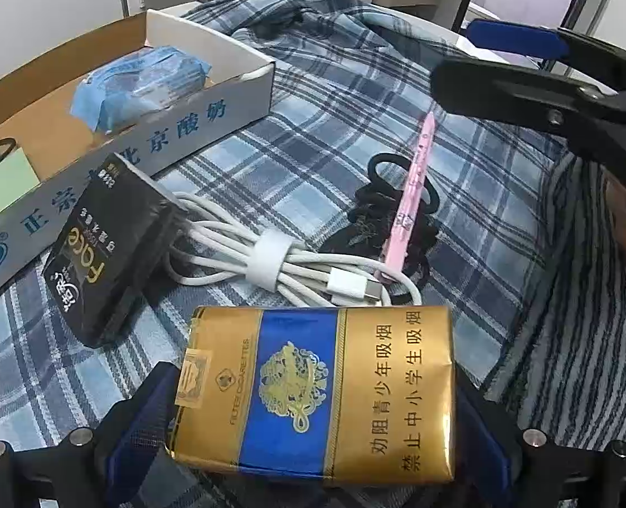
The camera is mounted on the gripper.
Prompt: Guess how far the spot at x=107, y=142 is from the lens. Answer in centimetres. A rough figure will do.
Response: About 13 cm.

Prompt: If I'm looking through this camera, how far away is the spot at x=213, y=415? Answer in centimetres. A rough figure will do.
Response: About 9 cm.

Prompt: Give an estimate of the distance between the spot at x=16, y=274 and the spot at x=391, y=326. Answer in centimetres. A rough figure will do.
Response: About 18 cm.

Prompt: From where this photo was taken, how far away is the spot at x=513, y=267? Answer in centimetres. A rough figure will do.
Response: About 17 cm.

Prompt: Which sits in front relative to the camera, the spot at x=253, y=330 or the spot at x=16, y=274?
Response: The spot at x=253, y=330.

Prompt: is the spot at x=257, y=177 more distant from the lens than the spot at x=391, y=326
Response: Yes.

